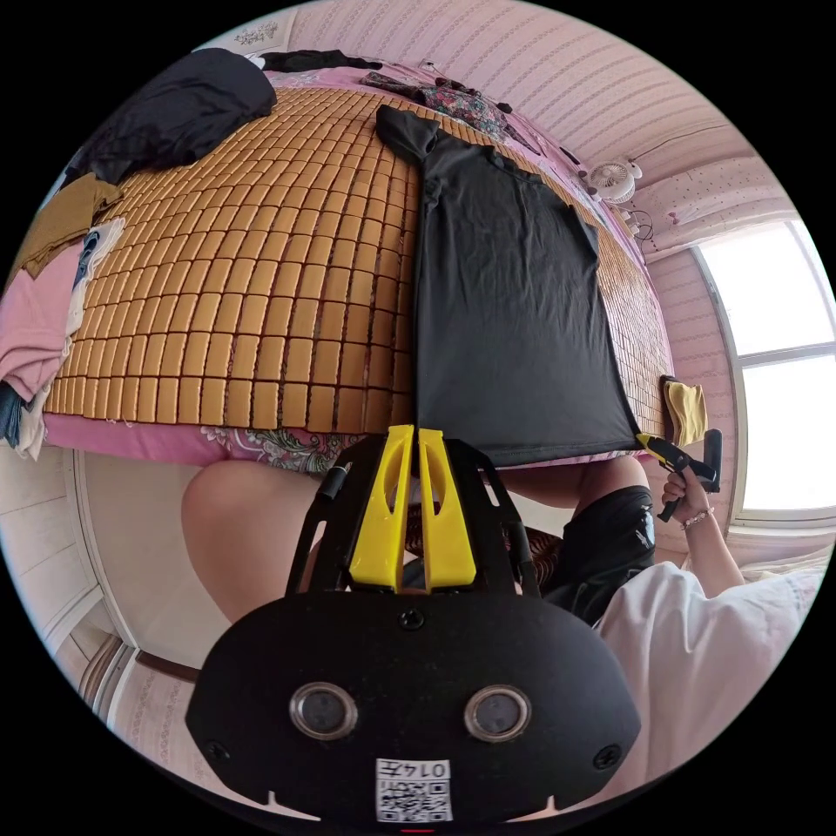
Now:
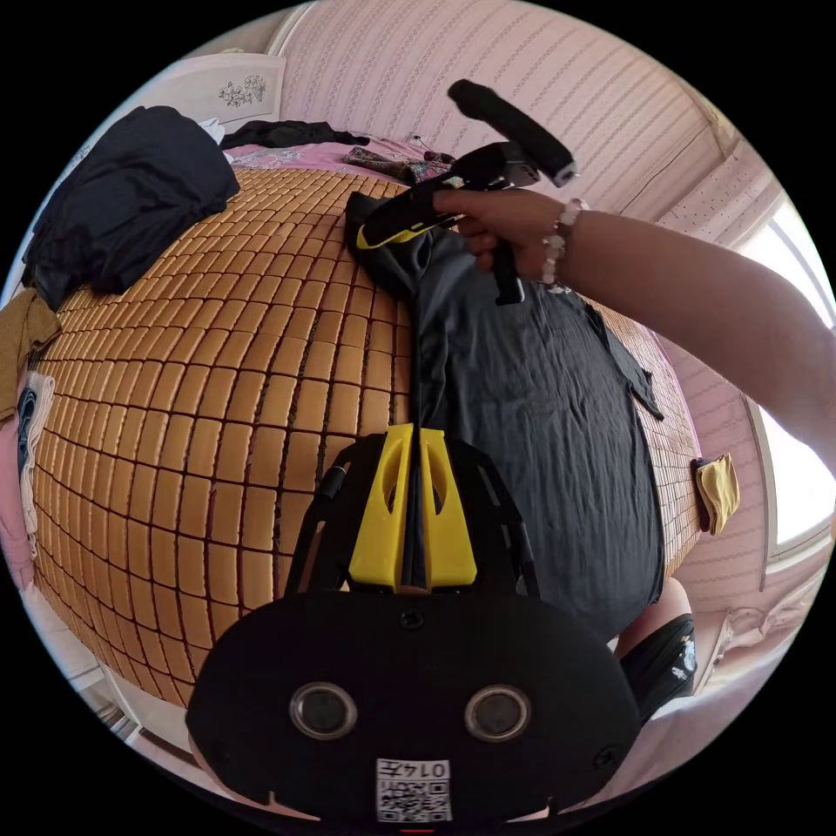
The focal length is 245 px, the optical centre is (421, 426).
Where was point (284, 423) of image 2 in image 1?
[340, 212]
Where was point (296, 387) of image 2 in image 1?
[347, 199]
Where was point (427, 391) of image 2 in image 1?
[426, 211]
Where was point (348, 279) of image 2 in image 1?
[376, 156]
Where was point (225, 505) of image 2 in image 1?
[298, 244]
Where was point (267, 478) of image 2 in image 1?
[328, 233]
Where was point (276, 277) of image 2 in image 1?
[326, 151]
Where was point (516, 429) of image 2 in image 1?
[485, 248]
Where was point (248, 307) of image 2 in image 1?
[310, 164]
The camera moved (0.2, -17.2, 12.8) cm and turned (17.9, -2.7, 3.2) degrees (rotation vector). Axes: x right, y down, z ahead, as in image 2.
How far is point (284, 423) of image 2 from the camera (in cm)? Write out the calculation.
Match in image 1: (340, 212)
Lens distortion: too large to triangulate
Estimated depth ≈ 16.4 cm
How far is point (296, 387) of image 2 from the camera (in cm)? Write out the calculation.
Match in image 1: (347, 199)
Lens distortion: too large to triangulate
Estimated depth ≈ 17.8 cm
